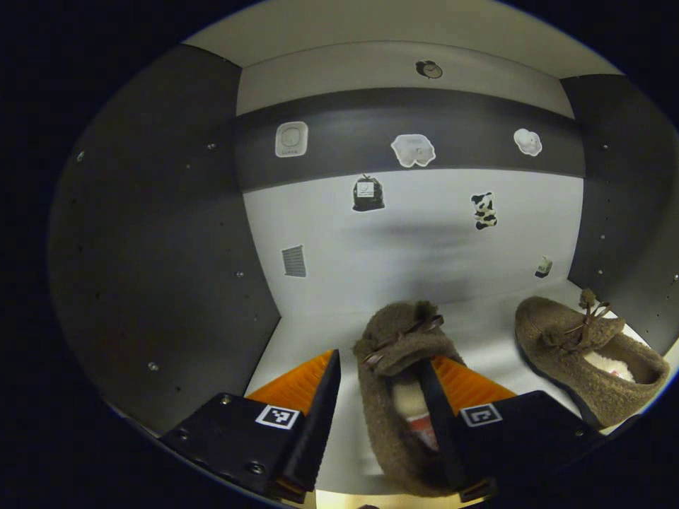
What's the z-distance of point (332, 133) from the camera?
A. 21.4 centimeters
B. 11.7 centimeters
A.
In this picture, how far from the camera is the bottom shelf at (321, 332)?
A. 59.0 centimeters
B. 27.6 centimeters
B.
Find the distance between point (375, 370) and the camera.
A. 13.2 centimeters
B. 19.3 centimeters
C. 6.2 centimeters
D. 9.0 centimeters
A.
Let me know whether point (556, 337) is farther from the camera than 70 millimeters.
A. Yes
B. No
A.
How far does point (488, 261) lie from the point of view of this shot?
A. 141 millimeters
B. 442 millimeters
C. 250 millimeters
C.
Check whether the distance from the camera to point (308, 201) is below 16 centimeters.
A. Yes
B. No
B.
